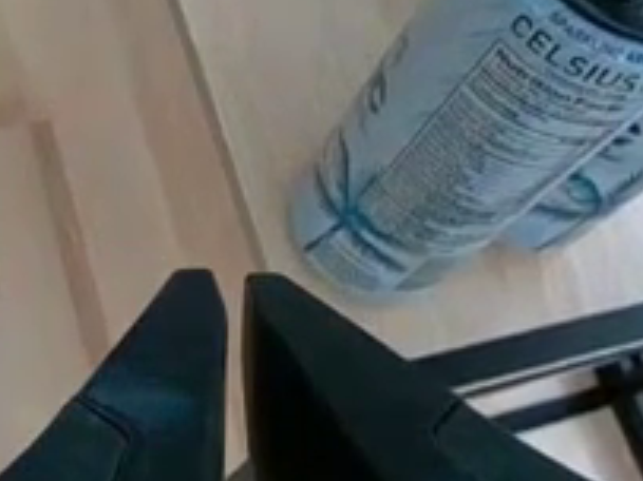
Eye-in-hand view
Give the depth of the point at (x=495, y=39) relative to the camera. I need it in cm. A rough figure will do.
Roughly 23 cm.

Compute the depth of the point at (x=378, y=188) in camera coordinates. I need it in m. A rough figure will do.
It's about 0.29 m away.

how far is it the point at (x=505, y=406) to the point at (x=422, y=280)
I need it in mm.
Around 197 mm.

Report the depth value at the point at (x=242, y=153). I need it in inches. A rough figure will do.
14 in from the camera.

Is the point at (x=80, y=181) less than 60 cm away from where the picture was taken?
Yes.

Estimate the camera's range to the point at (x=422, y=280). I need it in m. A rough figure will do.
The point at (x=422, y=280) sits about 0.33 m away.

